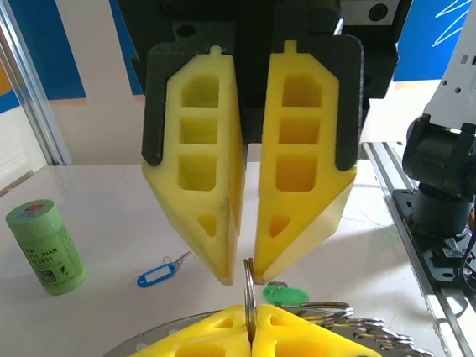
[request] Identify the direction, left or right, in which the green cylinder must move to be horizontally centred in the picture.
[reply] Right
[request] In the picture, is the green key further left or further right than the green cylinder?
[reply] Right
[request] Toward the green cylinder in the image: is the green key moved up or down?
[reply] Up
